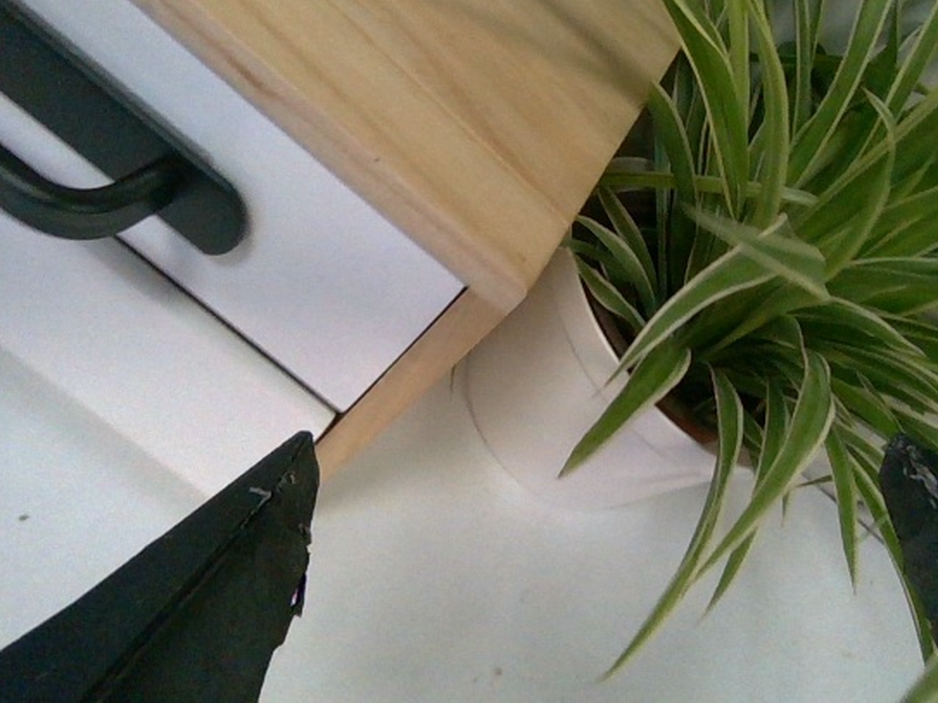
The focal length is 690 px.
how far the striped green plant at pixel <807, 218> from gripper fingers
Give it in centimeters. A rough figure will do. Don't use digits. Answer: nineteen centimetres
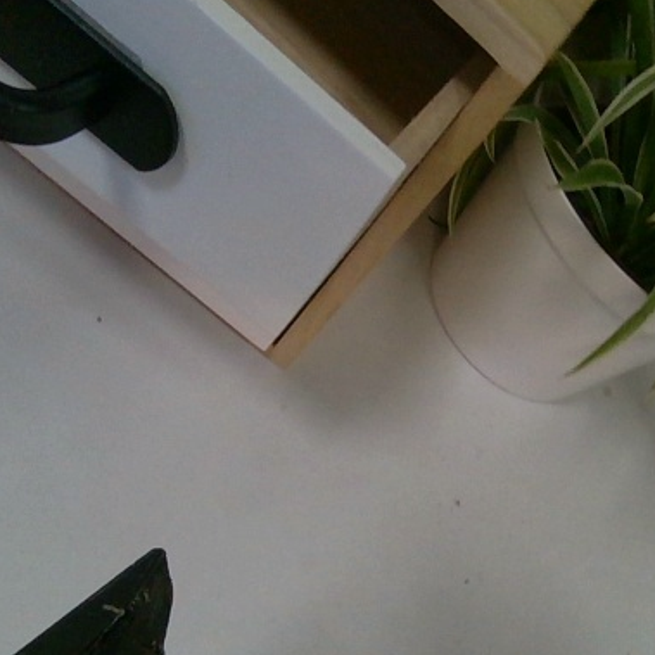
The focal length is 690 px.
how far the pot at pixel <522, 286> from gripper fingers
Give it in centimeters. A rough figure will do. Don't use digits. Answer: thirty centimetres
